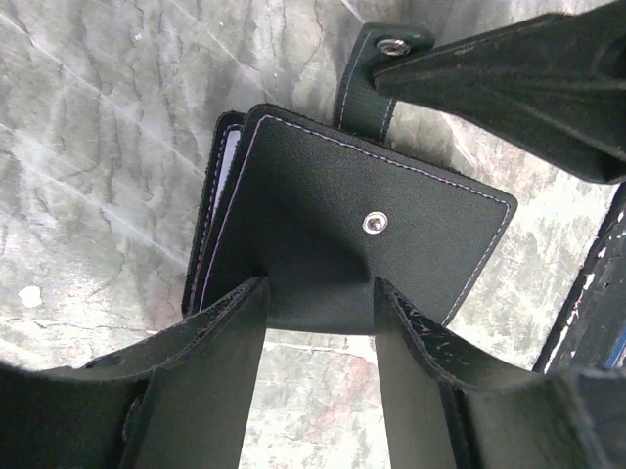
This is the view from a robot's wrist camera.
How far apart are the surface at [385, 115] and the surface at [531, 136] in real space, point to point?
5.0 centimeters

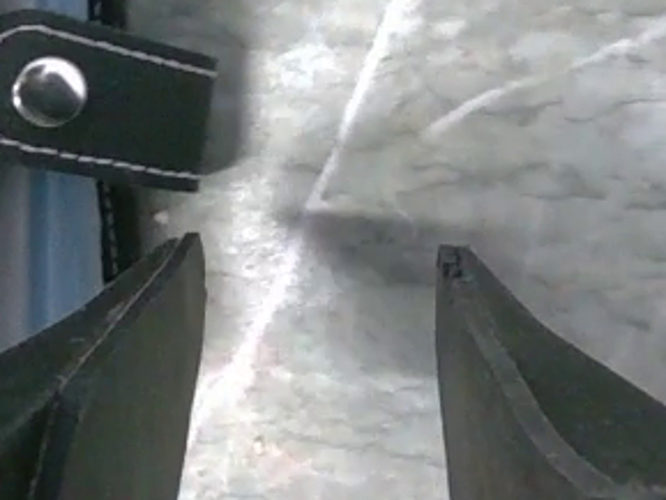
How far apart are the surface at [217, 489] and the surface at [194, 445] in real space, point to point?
0.9 centimeters

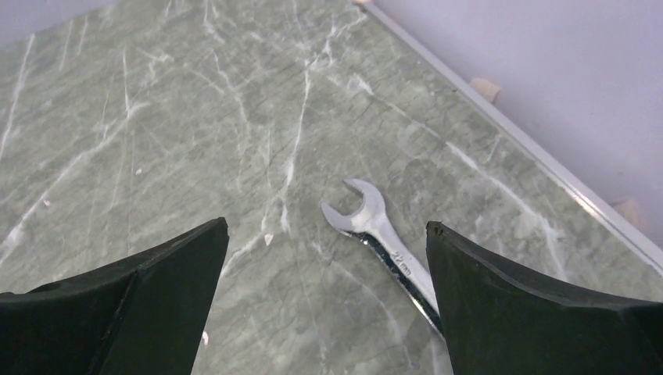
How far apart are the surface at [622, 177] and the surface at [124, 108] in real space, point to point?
42.6 centimeters

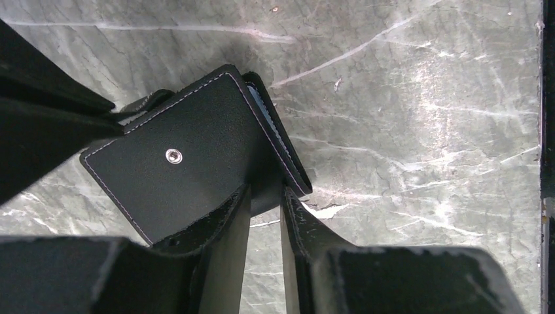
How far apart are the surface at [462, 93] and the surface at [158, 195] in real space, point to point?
16.5 centimeters

